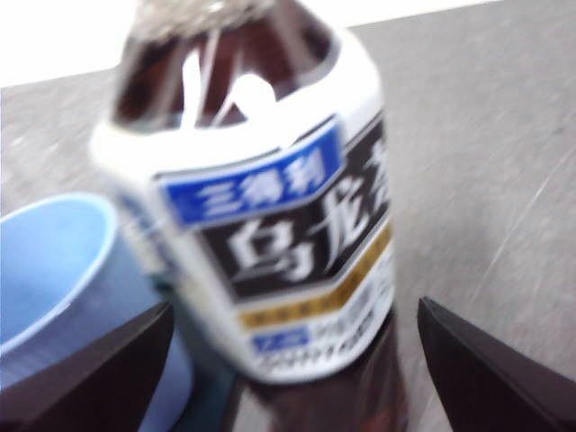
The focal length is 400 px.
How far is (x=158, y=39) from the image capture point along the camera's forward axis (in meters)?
0.074

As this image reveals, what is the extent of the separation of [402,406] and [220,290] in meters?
0.122

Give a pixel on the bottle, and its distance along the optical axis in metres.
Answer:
(270, 208), 0.073 metres

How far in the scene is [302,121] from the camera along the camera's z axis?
6.8cm

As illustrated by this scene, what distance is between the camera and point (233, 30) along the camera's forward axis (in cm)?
7.2

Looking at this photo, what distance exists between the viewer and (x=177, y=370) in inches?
7.90

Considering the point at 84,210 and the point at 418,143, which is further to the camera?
the point at 418,143

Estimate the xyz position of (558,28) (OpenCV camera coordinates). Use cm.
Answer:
(27.8, -19.8, 42.8)

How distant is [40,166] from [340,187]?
49.7 centimetres

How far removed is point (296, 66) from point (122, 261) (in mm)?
119

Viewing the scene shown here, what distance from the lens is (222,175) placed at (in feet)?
0.224

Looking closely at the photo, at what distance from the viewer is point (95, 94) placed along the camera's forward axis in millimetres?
596

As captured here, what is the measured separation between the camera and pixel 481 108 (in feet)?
1.161

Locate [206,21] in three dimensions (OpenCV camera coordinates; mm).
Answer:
(-16, -35, 73)

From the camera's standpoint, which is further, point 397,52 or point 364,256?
point 397,52

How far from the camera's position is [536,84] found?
36.2 centimetres

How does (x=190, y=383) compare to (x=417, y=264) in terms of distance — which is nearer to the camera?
(x=190, y=383)

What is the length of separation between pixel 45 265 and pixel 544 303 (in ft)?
0.833
